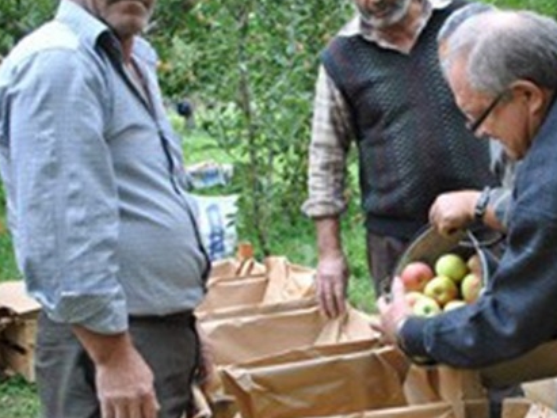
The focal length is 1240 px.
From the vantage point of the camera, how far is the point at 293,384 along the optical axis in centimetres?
306

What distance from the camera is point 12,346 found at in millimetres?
5711

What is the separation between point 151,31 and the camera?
7.94 m

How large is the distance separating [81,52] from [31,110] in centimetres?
15

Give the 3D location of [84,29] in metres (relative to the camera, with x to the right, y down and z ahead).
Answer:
(-0.35, -0.33, 2.29)

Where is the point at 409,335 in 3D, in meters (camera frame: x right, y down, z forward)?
(0.28, 0.27, 2.60)

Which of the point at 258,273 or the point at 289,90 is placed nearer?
the point at 258,273

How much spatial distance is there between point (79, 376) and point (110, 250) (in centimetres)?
34

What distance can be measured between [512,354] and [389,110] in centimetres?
136

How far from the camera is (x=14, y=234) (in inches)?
89.6

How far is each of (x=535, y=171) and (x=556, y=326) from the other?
1.04ft

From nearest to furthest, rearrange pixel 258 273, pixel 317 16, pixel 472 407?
pixel 472 407
pixel 258 273
pixel 317 16

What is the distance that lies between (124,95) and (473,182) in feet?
4.95

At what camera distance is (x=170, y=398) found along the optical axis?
2.60 metres

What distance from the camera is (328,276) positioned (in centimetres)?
364

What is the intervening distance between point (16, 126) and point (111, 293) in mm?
329

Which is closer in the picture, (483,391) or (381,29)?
(483,391)

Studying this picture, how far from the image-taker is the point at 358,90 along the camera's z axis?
3691 millimetres

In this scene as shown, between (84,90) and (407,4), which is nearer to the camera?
(84,90)

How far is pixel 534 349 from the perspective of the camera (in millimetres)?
2574

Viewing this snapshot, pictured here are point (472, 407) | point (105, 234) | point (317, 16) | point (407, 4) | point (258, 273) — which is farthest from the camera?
point (317, 16)

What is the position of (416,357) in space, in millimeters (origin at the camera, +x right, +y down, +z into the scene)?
(298, 320, 2650)

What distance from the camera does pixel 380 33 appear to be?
3622 millimetres
